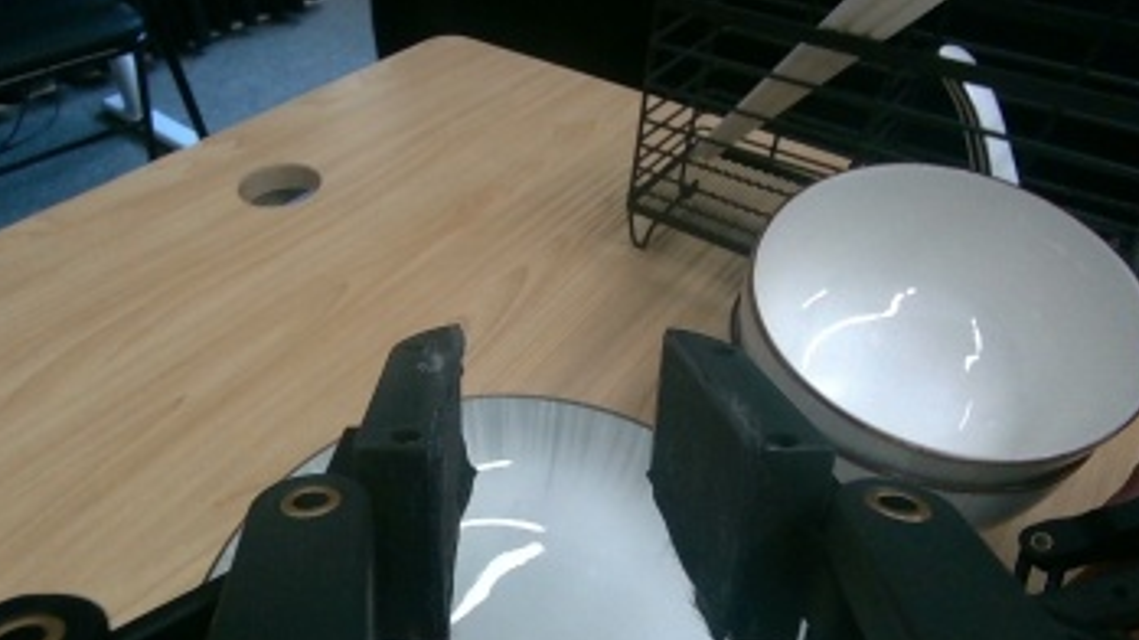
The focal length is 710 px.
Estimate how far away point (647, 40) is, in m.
1.34
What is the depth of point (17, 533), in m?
0.26
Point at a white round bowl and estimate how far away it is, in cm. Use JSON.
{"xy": [951, 324], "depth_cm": 22.5}
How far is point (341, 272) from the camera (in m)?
0.37
